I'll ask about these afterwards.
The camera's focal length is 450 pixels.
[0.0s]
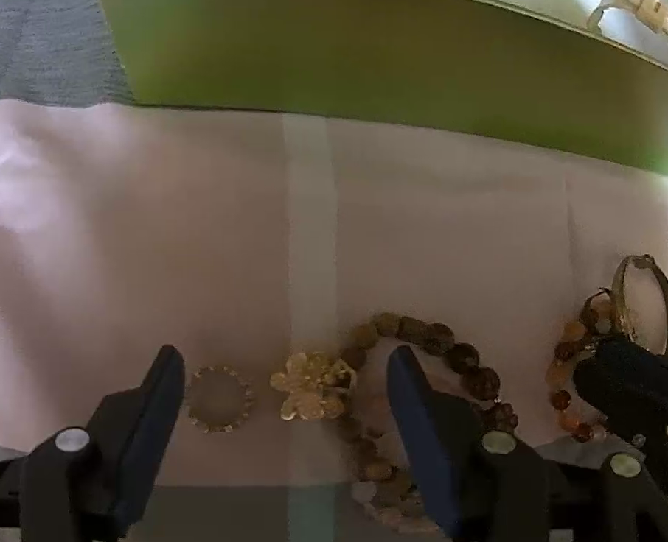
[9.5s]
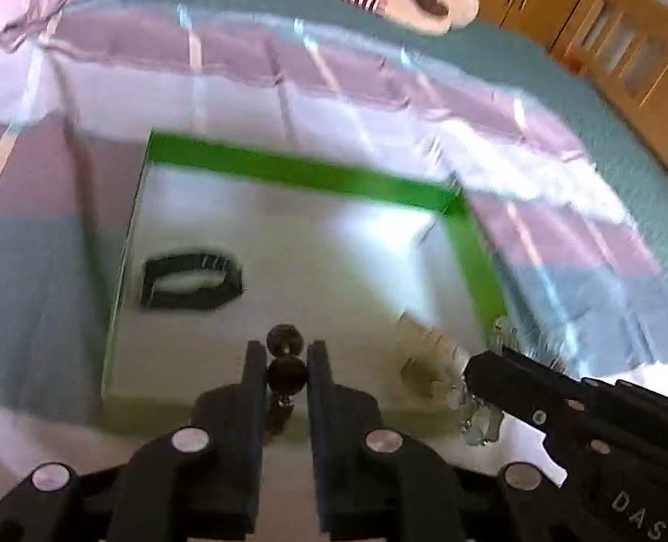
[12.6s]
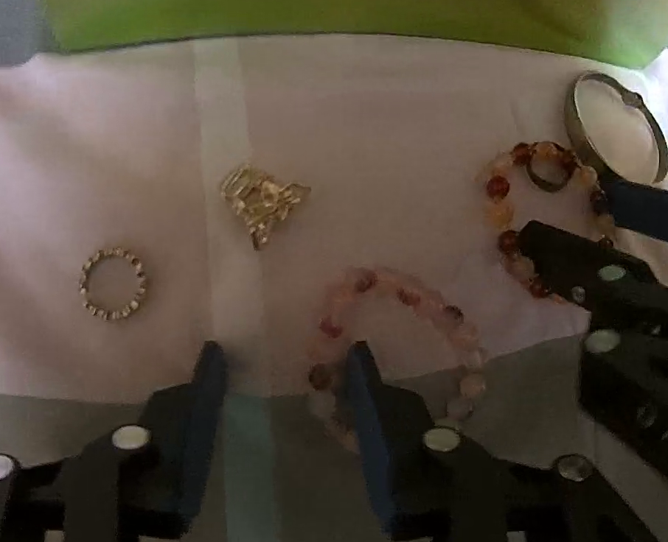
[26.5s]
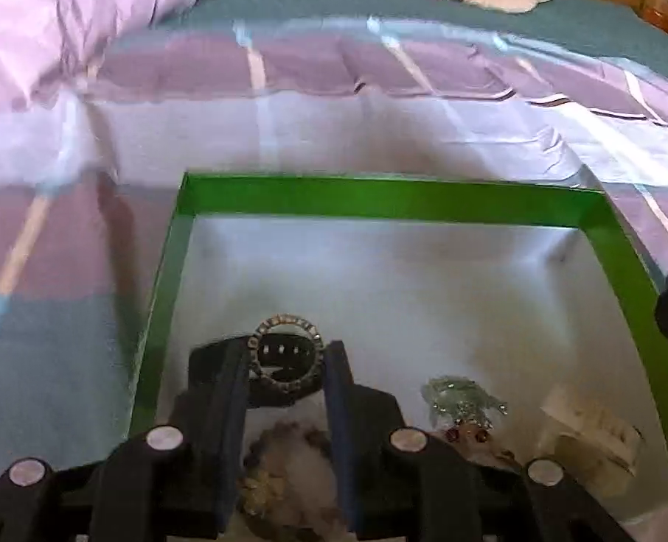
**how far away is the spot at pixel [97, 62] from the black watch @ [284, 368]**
53.5 centimeters.

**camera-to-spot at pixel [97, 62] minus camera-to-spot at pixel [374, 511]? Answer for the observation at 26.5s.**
40.6 centimeters.

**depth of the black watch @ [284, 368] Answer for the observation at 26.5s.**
13.0 centimeters.

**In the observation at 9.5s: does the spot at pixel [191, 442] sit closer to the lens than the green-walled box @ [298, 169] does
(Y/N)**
Y.

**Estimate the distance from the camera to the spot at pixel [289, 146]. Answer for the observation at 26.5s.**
39.1 centimeters.

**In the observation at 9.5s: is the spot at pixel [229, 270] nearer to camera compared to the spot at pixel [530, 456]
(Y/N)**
Y.

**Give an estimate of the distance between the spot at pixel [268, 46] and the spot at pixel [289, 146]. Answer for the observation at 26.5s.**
22.0 centimeters.

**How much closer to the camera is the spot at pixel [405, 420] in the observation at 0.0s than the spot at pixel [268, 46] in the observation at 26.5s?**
41.4 centimeters.

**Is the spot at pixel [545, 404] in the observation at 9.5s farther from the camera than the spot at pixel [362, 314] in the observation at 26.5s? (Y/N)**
N.

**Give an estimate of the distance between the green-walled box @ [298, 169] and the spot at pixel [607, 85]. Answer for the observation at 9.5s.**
152.4 centimeters.

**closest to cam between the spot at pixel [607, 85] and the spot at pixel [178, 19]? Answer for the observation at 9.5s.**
The spot at pixel [178, 19].

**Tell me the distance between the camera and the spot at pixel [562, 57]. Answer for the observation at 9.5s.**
139.1 centimeters.

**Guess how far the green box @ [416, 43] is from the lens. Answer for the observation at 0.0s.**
11.2 centimeters.

